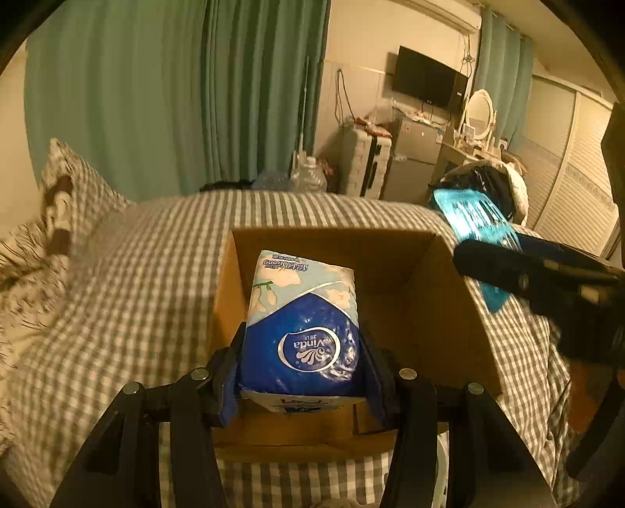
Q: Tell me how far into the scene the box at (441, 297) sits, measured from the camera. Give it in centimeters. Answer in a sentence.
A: In this image, the depth of the box at (441, 297) is roughly 22.0 cm.
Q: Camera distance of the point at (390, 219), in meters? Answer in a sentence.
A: The point at (390, 219) lies at roughly 0.429 m from the camera.
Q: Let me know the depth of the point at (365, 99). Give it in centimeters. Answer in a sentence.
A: The point at (365, 99) lies at roughly 153.7 cm from the camera.
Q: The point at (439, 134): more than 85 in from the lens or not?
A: no
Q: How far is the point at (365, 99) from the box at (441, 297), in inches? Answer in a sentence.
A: The distance from the point at (365, 99) to the box at (441, 297) is 76.2 in.
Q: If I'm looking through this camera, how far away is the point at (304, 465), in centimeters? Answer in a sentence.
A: The distance from the camera to the point at (304, 465) is 17.2 cm.
